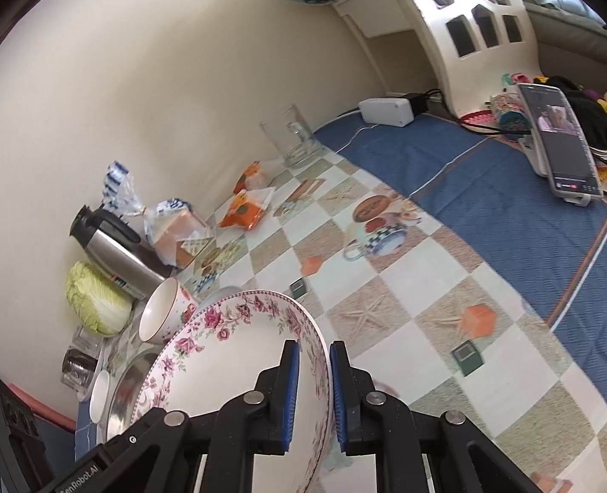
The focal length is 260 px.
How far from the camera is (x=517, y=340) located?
137mm

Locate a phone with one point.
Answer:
[559, 142]

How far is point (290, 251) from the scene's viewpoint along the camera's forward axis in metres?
0.353

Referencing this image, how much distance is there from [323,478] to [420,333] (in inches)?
5.77

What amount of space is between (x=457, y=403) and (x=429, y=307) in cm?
8.6

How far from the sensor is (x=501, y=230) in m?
0.201

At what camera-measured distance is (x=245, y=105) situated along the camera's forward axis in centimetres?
52.8

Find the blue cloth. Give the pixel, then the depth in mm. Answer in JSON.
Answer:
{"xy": [496, 193], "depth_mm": 227}

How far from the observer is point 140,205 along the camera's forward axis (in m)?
0.452

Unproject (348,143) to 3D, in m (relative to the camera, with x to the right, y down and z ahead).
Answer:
(0.085, -0.200, 0.468)

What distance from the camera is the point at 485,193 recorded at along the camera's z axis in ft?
0.777

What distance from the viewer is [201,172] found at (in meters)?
0.580

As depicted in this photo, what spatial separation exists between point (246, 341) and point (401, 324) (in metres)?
0.129

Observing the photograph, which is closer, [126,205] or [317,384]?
[317,384]

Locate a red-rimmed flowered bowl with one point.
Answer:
[166, 316]

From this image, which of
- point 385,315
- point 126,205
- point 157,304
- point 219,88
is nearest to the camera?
point 385,315

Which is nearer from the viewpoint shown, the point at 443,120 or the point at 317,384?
the point at 317,384

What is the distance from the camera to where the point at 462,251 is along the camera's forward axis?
21.2 cm

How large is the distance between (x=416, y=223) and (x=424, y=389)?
0.566 feet

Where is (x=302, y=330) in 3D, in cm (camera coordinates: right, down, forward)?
(-0.1, 4.9, 14.4)
